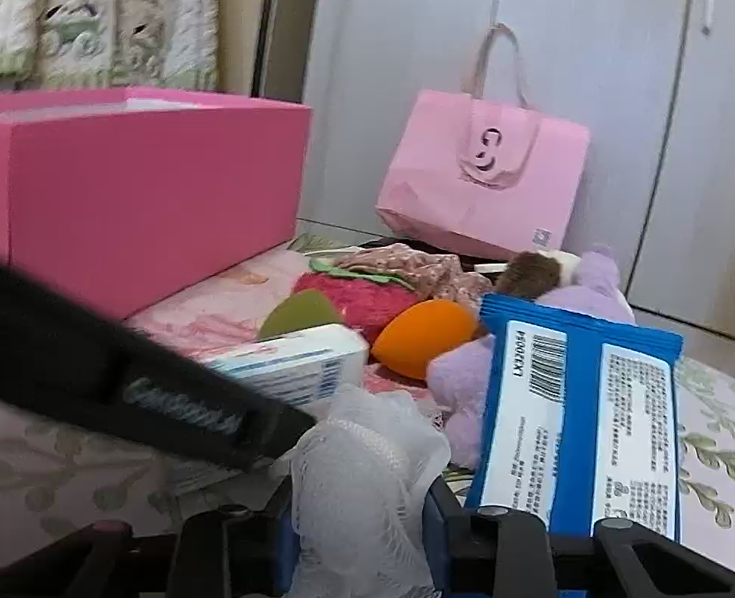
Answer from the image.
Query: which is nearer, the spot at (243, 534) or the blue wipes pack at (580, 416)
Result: spot at (243, 534)
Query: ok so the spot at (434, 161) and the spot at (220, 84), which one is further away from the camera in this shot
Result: spot at (220, 84)
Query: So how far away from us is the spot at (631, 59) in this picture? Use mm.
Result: 868
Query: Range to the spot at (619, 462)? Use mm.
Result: 156
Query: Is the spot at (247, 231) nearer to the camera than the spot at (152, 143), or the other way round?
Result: spot at (152, 143)
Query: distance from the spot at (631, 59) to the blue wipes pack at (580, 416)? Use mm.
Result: 935
